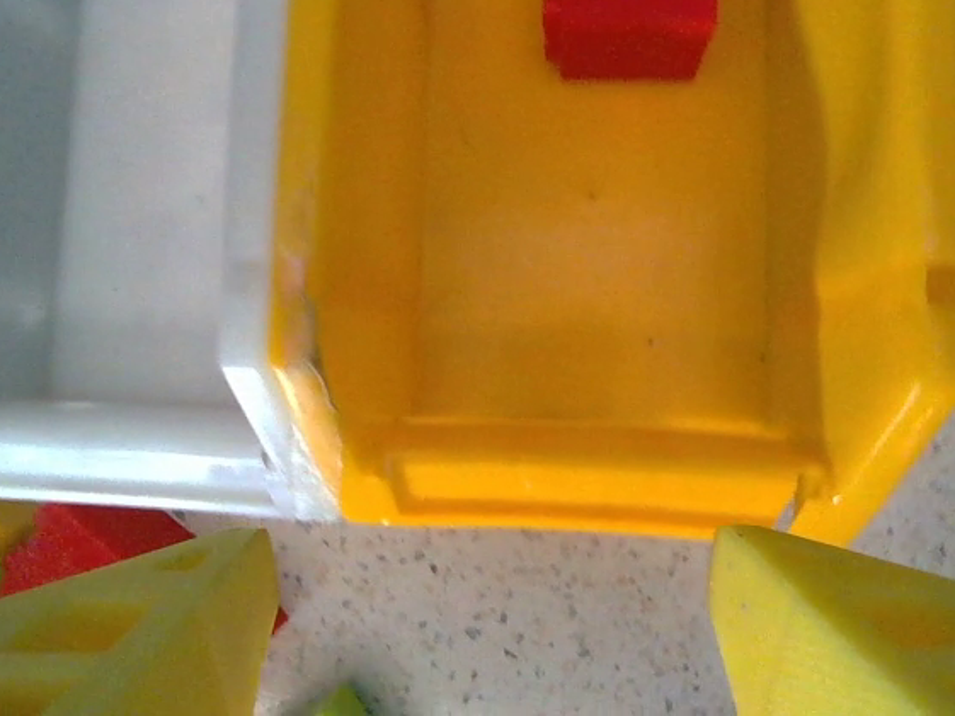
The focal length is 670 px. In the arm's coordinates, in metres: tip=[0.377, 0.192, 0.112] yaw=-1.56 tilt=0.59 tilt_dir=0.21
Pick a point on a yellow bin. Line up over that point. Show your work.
Yellow bin: pixel (880, 240)
Spot straight below the gripper: (523, 497)
Offset right in the picture ~ 0.068 m
Offset up in the picture ~ 0.050 m
Picture right, in the arm's axes = (cos(yaw), sin(yaw)) = (cos(-1.56), sin(-1.56)) = (0.011, -1.000)
Picture up, in the arm's axes = (-sin(yaw), cos(yaw)) = (1.000, 0.011)
Move = offset right * picture right + offset up * picture up = 0.068 * (0.011, -1.000) + 0.050 * (1.000, 0.011) = (0.051, -0.067) m
New position = tip + move = (0.377, 0.192) + (0.051, -0.067) = (0.428, 0.125) m
Length of the move = sqrt(0.051**2 + (-0.067)**2) = 0.084 m
Lined up already (within 0.02 m)? 0.084 >= 0.02, so no
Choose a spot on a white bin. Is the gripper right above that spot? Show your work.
White bin: pixel (102, 206)
Spot straight below the gripper: (523, 497)
Offset right in the picture ~ -0.138 m
Offset up in the picture ~ 0.084 m
Picture right, in the arm's axes = (cos(yaw), sin(yaw)) = (cos(-1.56), sin(-1.56)) = (0.011, -1.000)
Picture up, in the arm's axes = (-sin(yaw), cos(yaw)) = (1.000, 0.011)
Move = offset right * picture right + offset up * picture up = -0.138 * (0.011, -1.000) + 0.084 * (1.000, 0.011) = (0.082, 0.139) m
New position = tip + move = (0.377, 0.192) + (0.082, 0.139) = (0.459, 0.331) m
Length of the move = sqrt(0.082**2 + 0.139**2) = 0.161 m
Lined up (within 0.02 m)? 0.161 >= 0.02, so no
